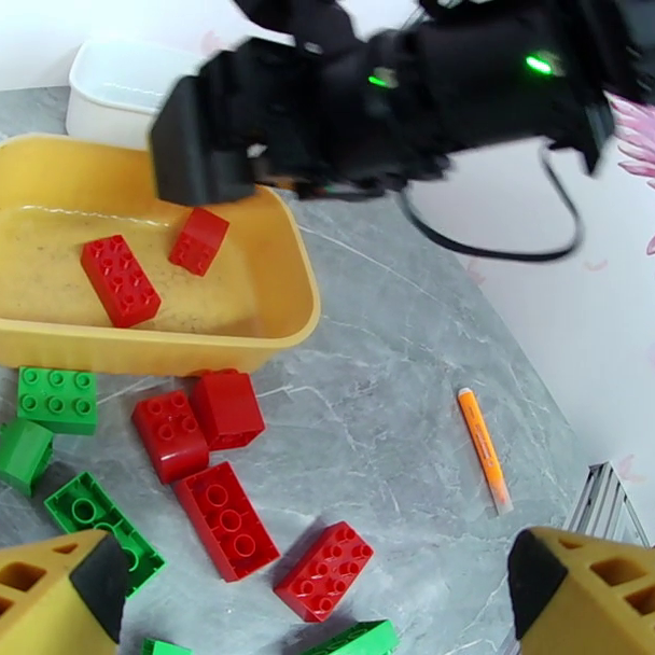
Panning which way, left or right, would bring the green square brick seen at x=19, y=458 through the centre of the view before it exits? left
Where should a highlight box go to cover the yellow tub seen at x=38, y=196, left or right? left
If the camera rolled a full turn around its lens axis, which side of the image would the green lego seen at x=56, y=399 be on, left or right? left
